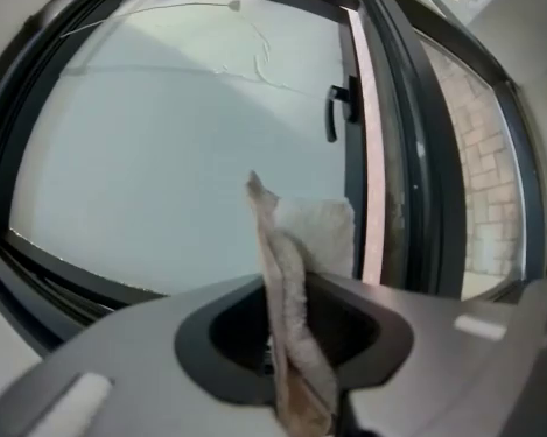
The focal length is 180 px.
As seen in the photo, which lies farther from the camera: the cloth at pixel x=288, y=288 or pixel x=179, y=104?
=> pixel x=179, y=104
How far is pixel x=215, y=57 from me, looking through this camera?
=> 10.2 inches
is pixel x=278, y=112 behind pixel x=300, y=262 depth-wise
=> yep
If you stretched a string from the cloth at pixel x=288, y=288 straight to pixel x=300, y=262, how long would it be?
=> 0.7 inches
Estimate the real-world distance between pixel x=215, y=57 and pixel x=278, y=112.
=> 7.4 inches
